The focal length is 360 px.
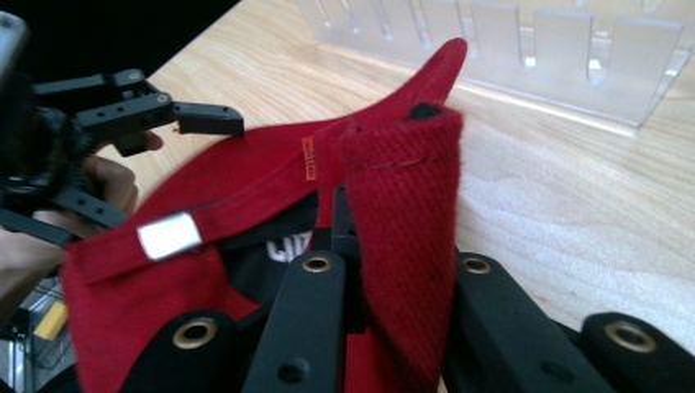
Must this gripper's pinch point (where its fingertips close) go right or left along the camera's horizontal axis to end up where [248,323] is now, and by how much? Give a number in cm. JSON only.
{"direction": "left", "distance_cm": 2.8}

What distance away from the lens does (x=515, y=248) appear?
0.196m

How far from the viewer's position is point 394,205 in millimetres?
62

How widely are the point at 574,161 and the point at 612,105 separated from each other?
37mm

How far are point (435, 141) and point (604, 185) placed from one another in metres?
0.187

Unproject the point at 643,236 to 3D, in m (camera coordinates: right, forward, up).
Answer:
(0.148, 0.176, -0.020)

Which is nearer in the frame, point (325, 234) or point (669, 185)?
point (325, 234)

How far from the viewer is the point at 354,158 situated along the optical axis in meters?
0.062

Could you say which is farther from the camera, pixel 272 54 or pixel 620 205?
pixel 272 54

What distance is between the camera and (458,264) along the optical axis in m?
0.080

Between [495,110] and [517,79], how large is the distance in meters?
0.024

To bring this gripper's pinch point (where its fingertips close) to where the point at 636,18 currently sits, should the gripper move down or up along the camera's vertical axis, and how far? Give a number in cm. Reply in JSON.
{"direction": "up", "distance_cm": 8.6}

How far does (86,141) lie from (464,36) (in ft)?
0.758

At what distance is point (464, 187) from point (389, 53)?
14.8 cm

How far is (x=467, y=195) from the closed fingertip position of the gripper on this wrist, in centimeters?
12.9

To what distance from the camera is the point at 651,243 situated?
0.173 m

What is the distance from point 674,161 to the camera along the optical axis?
0.620ft

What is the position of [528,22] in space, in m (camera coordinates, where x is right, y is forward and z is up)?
(0.100, 0.195, 0.096)

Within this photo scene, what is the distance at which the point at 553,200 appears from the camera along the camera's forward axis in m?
0.201

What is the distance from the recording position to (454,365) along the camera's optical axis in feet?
0.234

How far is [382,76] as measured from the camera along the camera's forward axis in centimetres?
30.9

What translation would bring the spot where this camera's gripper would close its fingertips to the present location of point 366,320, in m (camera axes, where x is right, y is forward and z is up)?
(-0.005, -0.034, -0.021)

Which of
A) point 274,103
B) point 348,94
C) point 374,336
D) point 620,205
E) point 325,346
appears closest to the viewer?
point 325,346

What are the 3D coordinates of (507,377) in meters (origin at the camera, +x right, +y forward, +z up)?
(0.023, 0.051, -0.026)

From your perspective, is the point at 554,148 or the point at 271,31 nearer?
the point at 554,148

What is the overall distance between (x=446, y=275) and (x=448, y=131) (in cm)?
2.7

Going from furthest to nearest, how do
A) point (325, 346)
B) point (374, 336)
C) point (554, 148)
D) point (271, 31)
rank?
point (271, 31) → point (554, 148) → point (374, 336) → point (325, 346)
